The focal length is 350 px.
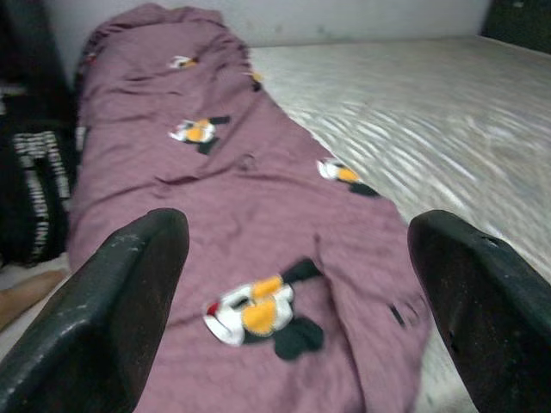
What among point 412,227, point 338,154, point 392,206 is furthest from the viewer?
point 338,154

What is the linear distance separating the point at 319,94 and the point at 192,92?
13.65 inches

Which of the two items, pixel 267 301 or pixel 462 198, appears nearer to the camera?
pixel 267 301

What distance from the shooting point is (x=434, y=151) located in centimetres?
72.2

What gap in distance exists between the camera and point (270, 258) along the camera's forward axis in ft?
1.445

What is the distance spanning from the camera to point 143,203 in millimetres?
525

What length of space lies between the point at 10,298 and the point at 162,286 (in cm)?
96.0

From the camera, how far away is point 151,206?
1.696 feet

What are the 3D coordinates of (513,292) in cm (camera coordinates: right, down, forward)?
(4.1, 1.5, 6.0)

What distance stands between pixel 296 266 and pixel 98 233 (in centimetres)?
28.0

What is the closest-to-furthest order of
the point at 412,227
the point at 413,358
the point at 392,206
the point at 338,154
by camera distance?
the point at 412,227 < the point at 413,358 < the point at 392,206 < the point at 338,154

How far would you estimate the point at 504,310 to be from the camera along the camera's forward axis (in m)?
0.062

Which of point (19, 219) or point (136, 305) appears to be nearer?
point (136, 305)

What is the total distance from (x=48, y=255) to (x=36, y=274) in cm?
6.3

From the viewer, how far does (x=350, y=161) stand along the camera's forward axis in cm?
68.0

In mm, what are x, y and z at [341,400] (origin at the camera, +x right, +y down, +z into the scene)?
(50, 156, 280)

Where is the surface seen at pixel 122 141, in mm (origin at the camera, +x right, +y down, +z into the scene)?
(-305, -127, 682)

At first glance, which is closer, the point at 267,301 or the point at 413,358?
the point at 413,358

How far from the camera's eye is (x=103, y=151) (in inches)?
26.21

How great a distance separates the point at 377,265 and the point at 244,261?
16.1cm

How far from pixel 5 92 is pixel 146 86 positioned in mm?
361

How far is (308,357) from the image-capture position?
332 mm

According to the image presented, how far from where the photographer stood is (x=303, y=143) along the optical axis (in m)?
0.677
